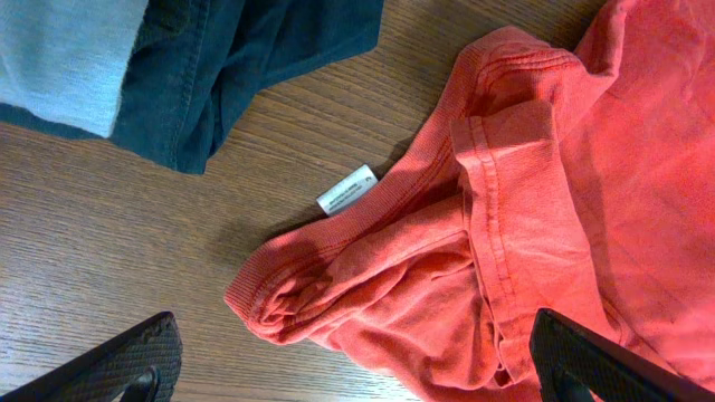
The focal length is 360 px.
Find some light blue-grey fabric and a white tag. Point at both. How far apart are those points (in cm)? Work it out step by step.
Light blue-grey fabric: pixel (56, 56), depth ≈ 9.9 cm
White tag: pixel (348, 189), depth ≈ 19.7 cm
Offset in the image plane ≈ 8.4 cm
Depth offset = 19.7 − 9.9 = 9.8 cm
Distance = √(offset in the image plane² + depth offset²) = √(8.4² + 9.8²) = 12.9 cm
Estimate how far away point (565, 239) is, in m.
0.18
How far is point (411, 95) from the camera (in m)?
0.19
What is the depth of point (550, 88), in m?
0.16
